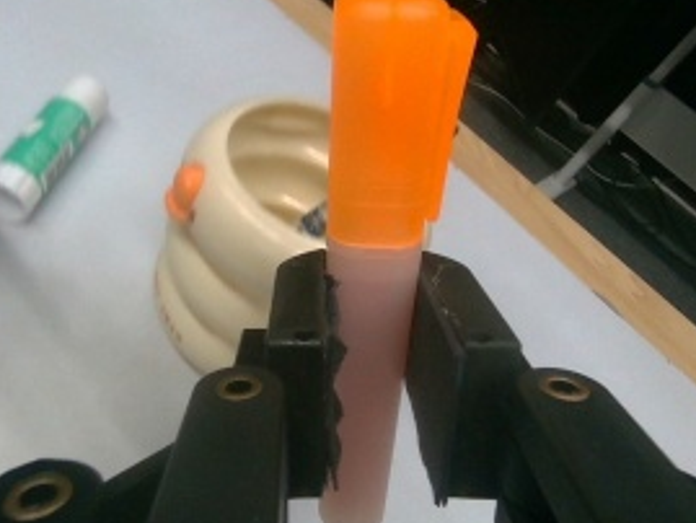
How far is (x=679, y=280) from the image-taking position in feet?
5.663

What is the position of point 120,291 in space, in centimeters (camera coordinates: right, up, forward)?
(-10.7, -1.4, 25.8)

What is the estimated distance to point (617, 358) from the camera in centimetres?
37.6

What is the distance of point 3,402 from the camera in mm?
208

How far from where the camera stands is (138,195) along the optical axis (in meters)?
0.298

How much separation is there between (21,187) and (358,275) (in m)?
0.219

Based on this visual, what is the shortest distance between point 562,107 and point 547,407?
89.18 inches

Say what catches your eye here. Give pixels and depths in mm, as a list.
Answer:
- orange-capped highlighter [384,221]: 86 mm
- cream ringed pen holder [244,234]: 186 mm
- green glue stick [40,148]: 261 mm

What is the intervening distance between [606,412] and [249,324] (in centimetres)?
15.8

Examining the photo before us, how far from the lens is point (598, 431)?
0.206ft

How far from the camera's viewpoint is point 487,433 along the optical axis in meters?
0.077

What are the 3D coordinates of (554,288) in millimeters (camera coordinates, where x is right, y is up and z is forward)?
(141, -19, 396)

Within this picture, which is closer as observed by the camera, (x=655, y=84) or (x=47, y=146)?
(x=47, y=146)

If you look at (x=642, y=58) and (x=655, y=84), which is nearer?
(x=655, y=84)

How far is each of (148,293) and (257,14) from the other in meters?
0.302

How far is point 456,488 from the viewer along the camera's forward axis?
0.080m

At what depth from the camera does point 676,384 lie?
38.4 cm

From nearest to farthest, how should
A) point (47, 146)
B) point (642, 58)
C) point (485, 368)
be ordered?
point (485, 368) < point (47, 146) < point (642, 58)
